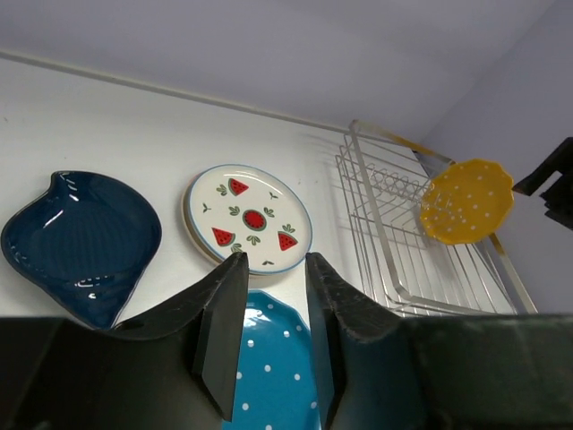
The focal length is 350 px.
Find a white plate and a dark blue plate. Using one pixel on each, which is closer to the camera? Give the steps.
White plate: at (239, 208), depth ≈ 54.6 cm
Dark blue plate: at (84, 242), depth ≈ 39.9 cm
Depths: 39.9 < 54.6
Closer to the camera: dark blue plate
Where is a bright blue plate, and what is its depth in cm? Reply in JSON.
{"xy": [275, 394], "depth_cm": 38.8}
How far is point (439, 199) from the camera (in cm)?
76.9
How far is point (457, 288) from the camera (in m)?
0.716
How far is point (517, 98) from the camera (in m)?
0.828
